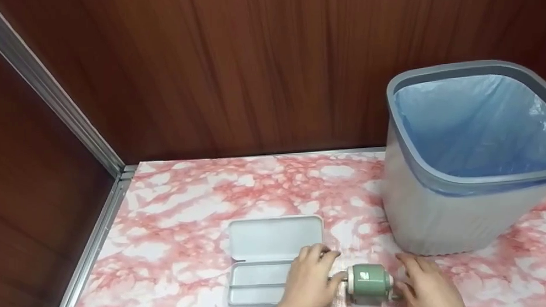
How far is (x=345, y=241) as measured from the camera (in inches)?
25.88

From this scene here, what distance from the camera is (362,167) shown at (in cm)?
79.0

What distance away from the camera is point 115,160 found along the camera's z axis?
93.1cm

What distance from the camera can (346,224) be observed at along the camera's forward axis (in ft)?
2.250

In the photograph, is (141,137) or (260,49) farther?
(141,137)

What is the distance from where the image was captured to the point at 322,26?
2.052 ft

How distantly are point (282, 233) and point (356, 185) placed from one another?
0.800 ft

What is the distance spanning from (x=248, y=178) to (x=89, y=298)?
1.441 ft

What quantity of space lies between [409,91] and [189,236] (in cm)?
56.4

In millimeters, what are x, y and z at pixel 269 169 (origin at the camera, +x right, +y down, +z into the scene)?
(-10, 43, 831)

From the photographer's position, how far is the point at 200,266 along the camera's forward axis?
2.211ft

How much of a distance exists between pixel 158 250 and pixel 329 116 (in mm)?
526

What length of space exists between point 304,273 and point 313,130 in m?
0.435

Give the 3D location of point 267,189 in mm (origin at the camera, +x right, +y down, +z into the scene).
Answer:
(-13, 92, 788)

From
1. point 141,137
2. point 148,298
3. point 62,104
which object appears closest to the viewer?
point 148,298

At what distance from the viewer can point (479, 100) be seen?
54.7cm

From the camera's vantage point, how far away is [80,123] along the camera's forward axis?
81.3cm

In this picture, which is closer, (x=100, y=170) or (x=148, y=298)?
(x=148, y=298)

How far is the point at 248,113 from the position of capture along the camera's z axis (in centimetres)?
79.7

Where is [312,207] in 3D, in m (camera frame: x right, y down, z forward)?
(0.097, 0.130, 0.732)

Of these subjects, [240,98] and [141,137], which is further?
[141,137]

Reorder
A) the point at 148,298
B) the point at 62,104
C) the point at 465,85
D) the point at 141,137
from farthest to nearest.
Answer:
the point at 141,137 → the point at 62,104 → the point at 148,298 → the point at 465,85

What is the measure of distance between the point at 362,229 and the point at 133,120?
2.097 ft
